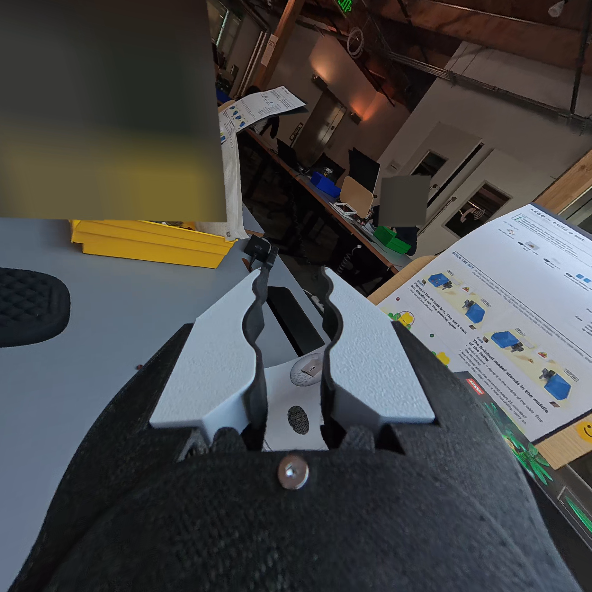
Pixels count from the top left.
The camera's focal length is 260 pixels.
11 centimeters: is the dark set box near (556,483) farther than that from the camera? yes
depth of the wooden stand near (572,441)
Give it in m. approximately 0.331 meters
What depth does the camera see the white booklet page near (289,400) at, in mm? approximately 416 millimeters
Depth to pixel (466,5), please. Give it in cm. approximately 343.0 centimeters
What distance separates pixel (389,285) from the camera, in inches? approximately 20.0 inches
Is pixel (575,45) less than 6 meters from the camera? yes
